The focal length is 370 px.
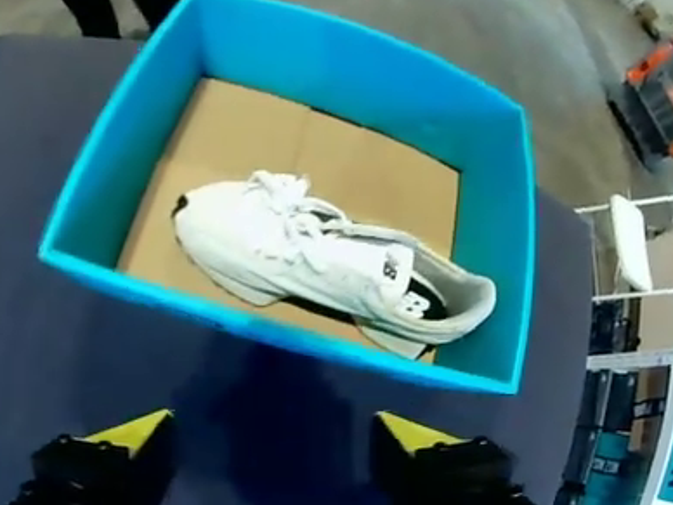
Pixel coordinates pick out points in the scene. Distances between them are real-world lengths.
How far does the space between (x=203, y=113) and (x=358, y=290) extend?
0.901 feet

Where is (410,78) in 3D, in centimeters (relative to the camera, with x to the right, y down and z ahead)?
(8.4, -18.5, 35.7)

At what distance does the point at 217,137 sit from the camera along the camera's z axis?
1.254 feet

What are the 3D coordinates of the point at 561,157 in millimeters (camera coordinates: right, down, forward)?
(1339, -573, 1807)

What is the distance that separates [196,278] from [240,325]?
0.483 ft

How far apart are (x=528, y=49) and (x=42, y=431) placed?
301.2 centimetres

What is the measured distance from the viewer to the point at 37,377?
263 millimetres

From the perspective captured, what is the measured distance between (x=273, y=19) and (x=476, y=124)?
0.248 m

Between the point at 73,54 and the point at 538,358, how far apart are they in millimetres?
782

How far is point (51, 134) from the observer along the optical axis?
0.331 m

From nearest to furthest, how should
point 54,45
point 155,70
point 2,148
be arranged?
point 155,70, point 2,148, point 54,45

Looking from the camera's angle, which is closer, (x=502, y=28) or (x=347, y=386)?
(x=347, y=386)

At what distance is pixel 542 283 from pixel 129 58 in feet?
2.145

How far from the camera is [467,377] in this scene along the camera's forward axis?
24.8 cm

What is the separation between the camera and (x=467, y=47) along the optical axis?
5.984ft

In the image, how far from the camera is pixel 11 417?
239 mm

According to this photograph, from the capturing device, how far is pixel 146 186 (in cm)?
34.4

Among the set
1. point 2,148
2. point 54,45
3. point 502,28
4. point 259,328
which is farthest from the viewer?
point 502,28

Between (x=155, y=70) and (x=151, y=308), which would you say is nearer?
(x=155, y=70)

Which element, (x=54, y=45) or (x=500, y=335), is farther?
(x=54, y=45)

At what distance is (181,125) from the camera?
0.373 meters

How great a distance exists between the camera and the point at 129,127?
0.258 m

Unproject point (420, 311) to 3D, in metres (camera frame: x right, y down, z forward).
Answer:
(0.084, 0.056, 0.350)
